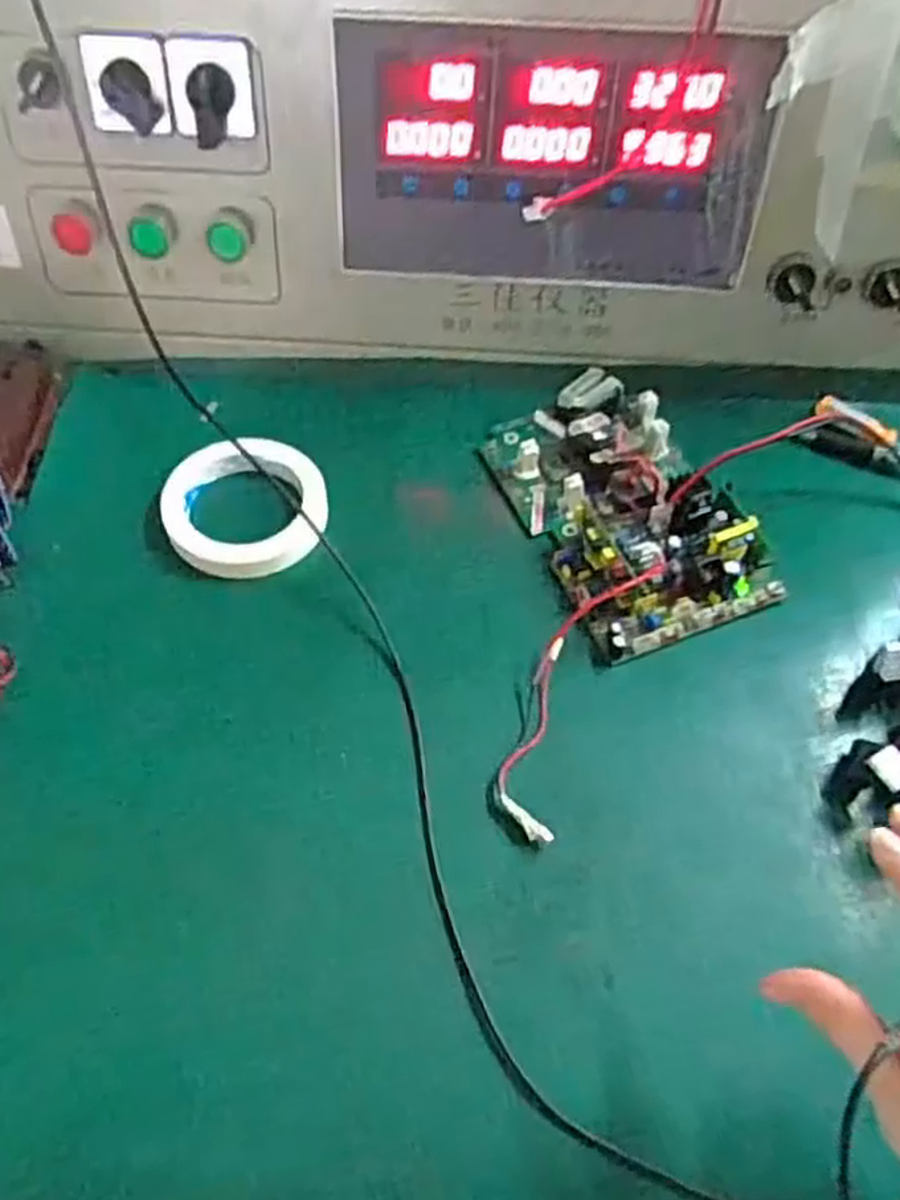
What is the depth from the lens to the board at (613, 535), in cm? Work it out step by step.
Edges: (562, 386), (707, 633)
Real span parallel to the image plane ~ 18.1 cm
Span in pixels = sqrt((707 - 562)**2 + (633 - 386)**2) = 286 px
Focal length ~ 930 px
Depth = focal length * real span / span in pixels = 930 * 18.1 / 286 = 58.9 cm
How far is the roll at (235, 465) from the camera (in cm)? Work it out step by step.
Edges: (157, 509), (330, 509)
Real span parallel to the image plane ~ 11.1 cm
Span in pixels = 330 - 157 = 173 px
Depth = focal length * real span / span in pixels = 930 * 11.1 / 173 = 59.7 cm
